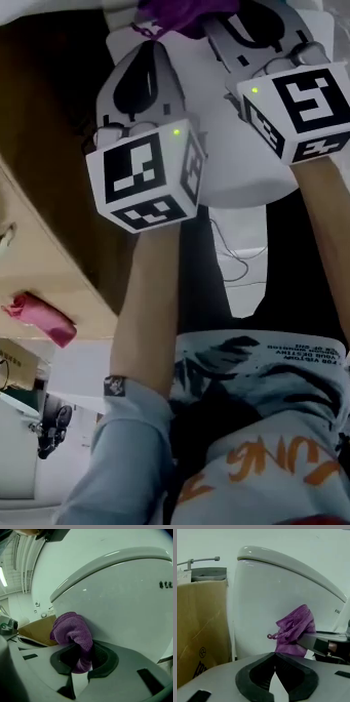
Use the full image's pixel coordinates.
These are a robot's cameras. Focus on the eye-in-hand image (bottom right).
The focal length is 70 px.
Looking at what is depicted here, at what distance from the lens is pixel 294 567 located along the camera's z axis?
100 mm

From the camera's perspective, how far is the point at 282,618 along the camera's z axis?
14.8 cm

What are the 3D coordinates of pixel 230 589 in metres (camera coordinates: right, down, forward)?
(-0.163, -0.126, 0.315)

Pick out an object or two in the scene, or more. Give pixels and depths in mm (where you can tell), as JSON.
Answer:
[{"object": "purple cloth", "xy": [294, 630]}, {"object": "toilet", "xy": [264, 603], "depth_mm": 133}]

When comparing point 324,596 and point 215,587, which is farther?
point 215,587

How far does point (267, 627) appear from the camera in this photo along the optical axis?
0.519 ft

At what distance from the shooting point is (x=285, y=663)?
0.235ft

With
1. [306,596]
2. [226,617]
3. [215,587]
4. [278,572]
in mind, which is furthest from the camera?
[226,617]

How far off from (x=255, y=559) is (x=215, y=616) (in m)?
0.242

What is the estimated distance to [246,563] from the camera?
10.1 cm

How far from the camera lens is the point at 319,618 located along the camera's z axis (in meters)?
0.158

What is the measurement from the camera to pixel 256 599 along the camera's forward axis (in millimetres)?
129

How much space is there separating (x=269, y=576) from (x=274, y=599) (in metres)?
0.044

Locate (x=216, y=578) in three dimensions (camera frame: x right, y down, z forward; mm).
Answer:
(-173, -134, 212)

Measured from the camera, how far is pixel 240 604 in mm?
135

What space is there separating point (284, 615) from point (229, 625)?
361 millimetres

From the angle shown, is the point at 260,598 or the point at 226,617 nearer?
the point at 260,598

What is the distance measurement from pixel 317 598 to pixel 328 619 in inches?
4.21
